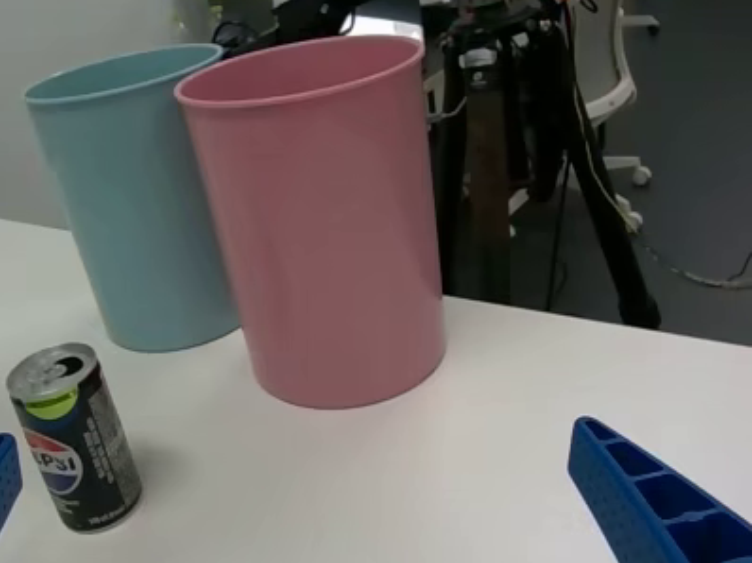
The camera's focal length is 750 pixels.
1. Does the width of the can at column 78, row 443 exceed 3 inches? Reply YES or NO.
NO
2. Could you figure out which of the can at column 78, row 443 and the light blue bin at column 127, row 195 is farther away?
light blue bin
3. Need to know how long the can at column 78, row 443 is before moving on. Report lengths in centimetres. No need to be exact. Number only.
11
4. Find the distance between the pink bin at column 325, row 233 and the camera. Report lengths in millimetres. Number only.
451
